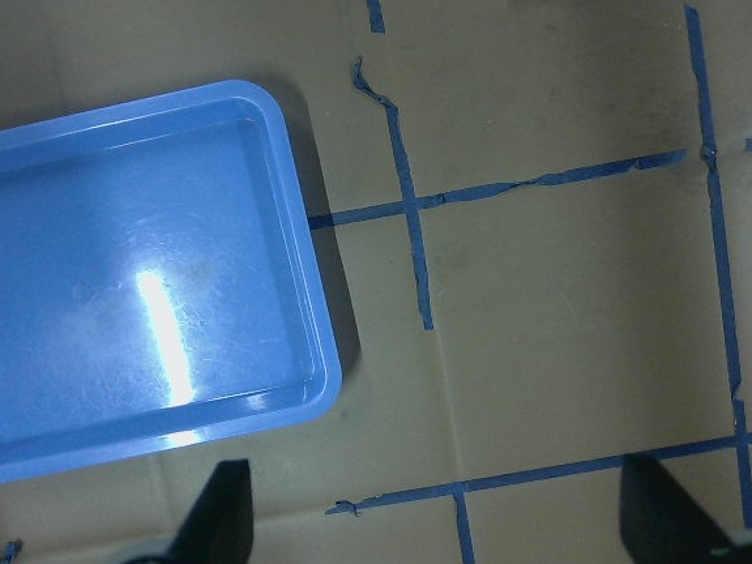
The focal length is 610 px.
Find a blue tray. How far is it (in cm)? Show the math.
Position in the image: (148, 310)
Edges: (89, 112), (159, 450)
Apparent size = sqrt((159 - 89)^2 + (450 - 112)^2) = 345 px
Actual size: about 26.3 cm
Distance = focal length * actual size / apparent size = 610 * 26.3 / 345 = 46.5 cm
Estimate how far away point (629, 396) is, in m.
0.50
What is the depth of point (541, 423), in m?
0.50
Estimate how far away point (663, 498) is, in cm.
12.4
